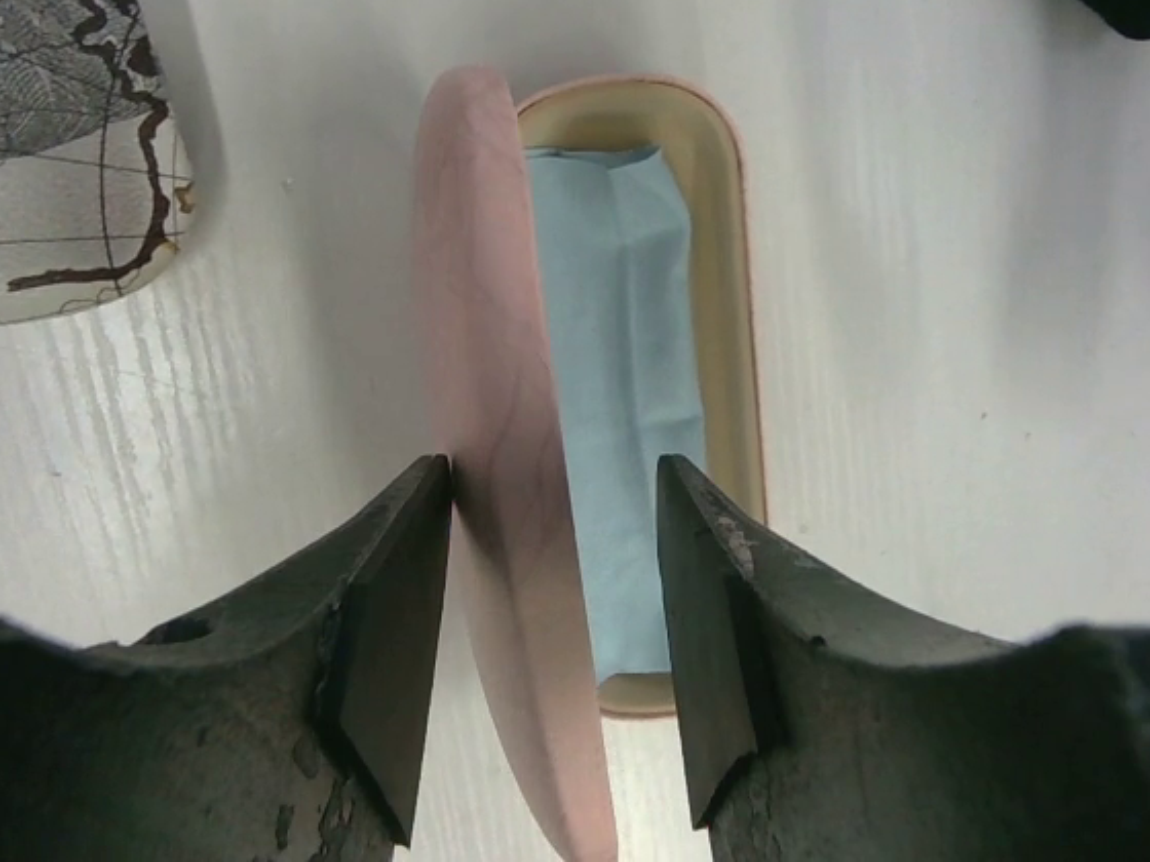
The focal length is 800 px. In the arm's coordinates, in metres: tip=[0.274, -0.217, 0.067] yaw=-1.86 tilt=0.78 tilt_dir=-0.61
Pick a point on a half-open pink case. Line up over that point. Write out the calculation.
Half-open pink case: pixel (475, 234)
Going straight down, the gripper lands at: (549, 471)
Error right in the picture ≈ -0.015 m
Error up in the picture ≈ 0.044 m
Picture right, in the arm's axes = (cos(yaw), sin(yaw)) = (cos(-1.86), sin(-1.86)) = (-0.285, -0.958)
Picture up, in the arm's axes = (-sin(yaw), cos(yaw)) = (0.958, -0.285)
Move = error right * picture right + error up * picture up = -0.015 * (-0.285, -0.958) + 0.044 * (0.958, -0.285) = (0.046, 0.002) m
Goal = tip + move = (0.274, -0.217) + (0.046, 0.002) = (0.320, -0.215) m
Length of the move = sqrt(0.046^2 + 0.002^2) = 0.046 m
Lined up before the move (within 0.02 m)? 0.046 >= 0.02, so no
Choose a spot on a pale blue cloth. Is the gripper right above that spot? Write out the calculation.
Pale blue cloth: pixel (612, 214)
Going straight down, the gripper lands at: (549, 471)
Error right in the picture ≈ 0.029 m
Error up in the picture ≈ 0.049 m
Picture right, in the arm's axes = (cos(yaw), sin(yaw)) = (cos(-1.86), sin(-1.86)) = (-0.285, -0.958)
Picture up, in the arm's axes = (-sin(yaw), cos(yaw)) = (0.958, -0.285)
Move = error right * picture right + error up * picture up = 0.029 * (-0.285, -0.958) + 0.049 * (0.958, -0.285) = (0.039, -0.042) m
Goal = tip + move = (0.274, -0.217) + (0.039, -0.042) = (0.313, -0.259) m
Length of the move = sqrt(0.039^2 + (-0.042)^2) = 0.057 m
Lined up (within 0.02 m)? 0.057 >= 0.02, so no
